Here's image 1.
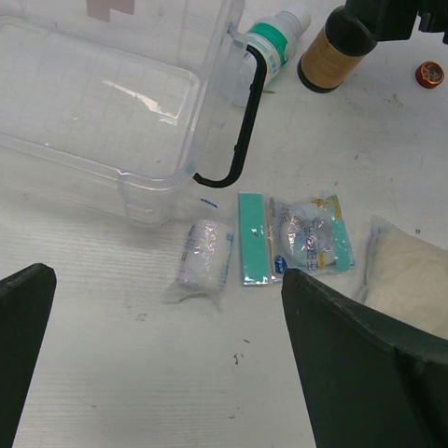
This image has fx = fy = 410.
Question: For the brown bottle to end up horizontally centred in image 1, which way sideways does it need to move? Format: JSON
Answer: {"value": "left"}

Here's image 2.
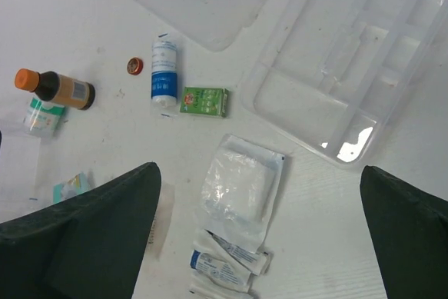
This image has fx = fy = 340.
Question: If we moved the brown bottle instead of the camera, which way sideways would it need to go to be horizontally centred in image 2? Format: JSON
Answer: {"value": "right"}

